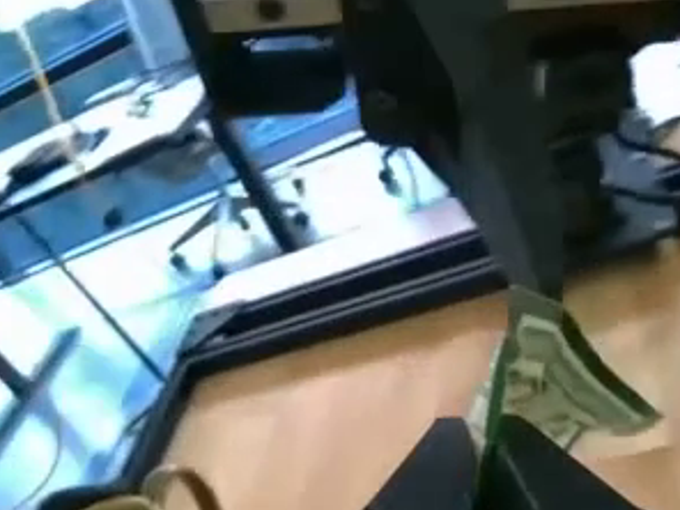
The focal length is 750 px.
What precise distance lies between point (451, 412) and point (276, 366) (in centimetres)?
19.7

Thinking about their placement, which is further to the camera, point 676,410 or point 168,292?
point 168,292

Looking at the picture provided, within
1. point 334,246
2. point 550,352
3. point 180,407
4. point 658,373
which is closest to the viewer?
point 550,352

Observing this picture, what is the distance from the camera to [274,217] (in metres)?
2.524

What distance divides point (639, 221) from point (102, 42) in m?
3.052

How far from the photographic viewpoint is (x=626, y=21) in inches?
6.59

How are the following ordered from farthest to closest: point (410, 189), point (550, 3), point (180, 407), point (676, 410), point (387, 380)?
point (410, 189) → point (180, 407) → point (387, 380) → point (676, 410) → point (550, 3)

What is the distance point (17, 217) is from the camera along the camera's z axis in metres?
2.030

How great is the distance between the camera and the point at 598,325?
0.489 meters

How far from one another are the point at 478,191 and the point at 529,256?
0.024 meters

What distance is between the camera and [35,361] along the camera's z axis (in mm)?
3161

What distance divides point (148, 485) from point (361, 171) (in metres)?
2.518

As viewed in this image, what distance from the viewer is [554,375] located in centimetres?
11.1

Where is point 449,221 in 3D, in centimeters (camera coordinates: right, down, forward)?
(9.7, -2.8, 65.6)

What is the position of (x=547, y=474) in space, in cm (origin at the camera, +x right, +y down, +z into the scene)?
(2.3, 2.5, 8.1)

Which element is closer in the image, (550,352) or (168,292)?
(550,352)

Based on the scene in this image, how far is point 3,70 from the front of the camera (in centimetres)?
339.2

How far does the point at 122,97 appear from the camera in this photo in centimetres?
243.0

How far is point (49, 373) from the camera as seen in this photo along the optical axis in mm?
3100

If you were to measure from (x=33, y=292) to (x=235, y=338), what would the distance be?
3.519 m

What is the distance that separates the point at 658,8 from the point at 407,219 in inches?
21.25

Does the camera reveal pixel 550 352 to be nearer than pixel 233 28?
Yes

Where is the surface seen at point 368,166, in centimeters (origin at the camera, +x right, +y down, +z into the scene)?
(11.4, -33.2, 289.0)
